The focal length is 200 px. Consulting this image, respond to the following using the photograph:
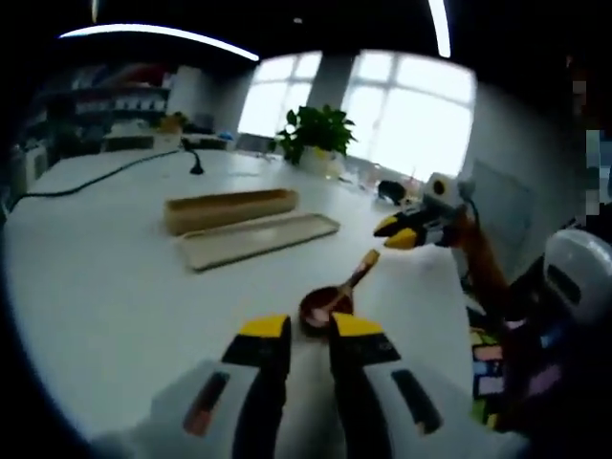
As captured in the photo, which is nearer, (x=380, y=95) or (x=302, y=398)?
(x=302, y=398)

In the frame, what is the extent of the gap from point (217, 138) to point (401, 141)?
104.14 inches

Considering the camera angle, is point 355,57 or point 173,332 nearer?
point 173,332

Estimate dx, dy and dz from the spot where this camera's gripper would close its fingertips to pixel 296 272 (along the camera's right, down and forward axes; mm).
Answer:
(-12, -6, 69)

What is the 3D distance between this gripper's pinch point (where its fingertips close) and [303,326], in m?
0.02

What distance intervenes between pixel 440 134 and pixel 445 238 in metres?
2.26

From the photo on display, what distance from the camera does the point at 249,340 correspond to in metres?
0.08

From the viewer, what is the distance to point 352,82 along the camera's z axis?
2.26 meters

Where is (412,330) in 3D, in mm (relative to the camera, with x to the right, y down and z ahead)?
(91, 93, 146)

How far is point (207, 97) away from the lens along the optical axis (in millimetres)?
3682

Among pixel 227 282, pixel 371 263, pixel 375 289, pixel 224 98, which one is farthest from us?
pixel 224 98

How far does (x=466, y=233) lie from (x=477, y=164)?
1946 mm

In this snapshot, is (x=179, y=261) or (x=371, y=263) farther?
(x=371, y=263)

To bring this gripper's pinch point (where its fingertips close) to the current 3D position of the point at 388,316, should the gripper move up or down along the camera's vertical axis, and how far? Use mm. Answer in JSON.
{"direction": "down", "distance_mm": 31}

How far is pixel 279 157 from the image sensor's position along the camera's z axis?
135.4 cm

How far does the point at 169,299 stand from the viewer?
111mm

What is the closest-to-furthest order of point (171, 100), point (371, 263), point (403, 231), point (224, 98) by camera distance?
1. point (371, 263)
2. point (403, 231)
3. point (171, 100)
4. point (224, 98)

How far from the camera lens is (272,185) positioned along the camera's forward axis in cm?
49.9

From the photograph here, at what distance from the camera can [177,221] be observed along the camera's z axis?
18.0 cm

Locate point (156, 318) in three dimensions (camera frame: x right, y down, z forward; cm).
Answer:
(-10.2, 6.0, 9.1)

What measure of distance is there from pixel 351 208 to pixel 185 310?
0.44 metres

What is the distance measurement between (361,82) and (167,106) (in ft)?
13.17

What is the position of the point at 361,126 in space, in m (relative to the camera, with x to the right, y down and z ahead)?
(0.662, -1.312, 2.336)

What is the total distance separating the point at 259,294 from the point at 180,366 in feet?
0.29

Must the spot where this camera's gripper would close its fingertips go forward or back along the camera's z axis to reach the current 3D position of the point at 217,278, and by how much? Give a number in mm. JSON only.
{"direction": "forward", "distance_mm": 26}

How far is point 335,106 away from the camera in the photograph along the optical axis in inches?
97.42

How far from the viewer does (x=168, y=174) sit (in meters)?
0.38
